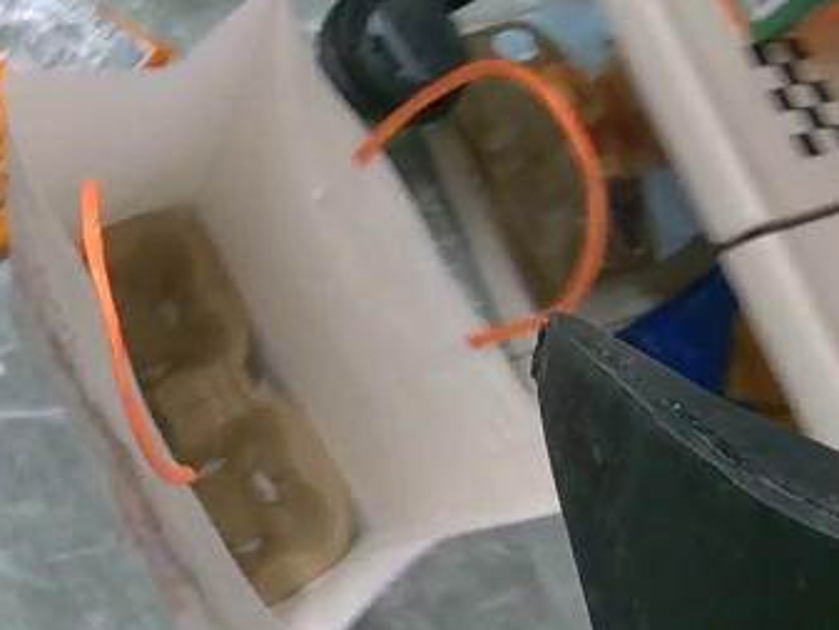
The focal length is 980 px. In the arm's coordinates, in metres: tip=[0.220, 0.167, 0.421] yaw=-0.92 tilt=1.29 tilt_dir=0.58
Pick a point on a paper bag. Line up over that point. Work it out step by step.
Paper bag: pixel (235, 138)
Going straight down, the gripper lands at: (96, 547)
Offset right in the image ≈ 0.038 m
Offset up in the image ≈ 0.164 m
Image right, in the arm's axes = (cos(yaw), sin(yaw)) = (cos(-0.92), sin(-0.92)) = (0.606, -0.796)
Image up, in the arm's axes = (-sin(yaw), cos(yaw)) = (0.796, 0.606)
Move = offset right * image right + offset up * image up = 0.038 * (0.606, -0.796) + 0.164 * (0.796, 0.606) = (0.154, 0.069) m
Target = tip + move = (0.220, 0.167) + (0.154, 0.069) = (0.374, 0.236) m
Distance to move = sqrt(0.154^2 + 0.069^2) = 0.169 m
Lined up before the move (within 0.02 m)? 0.169 >= 0.02, so no
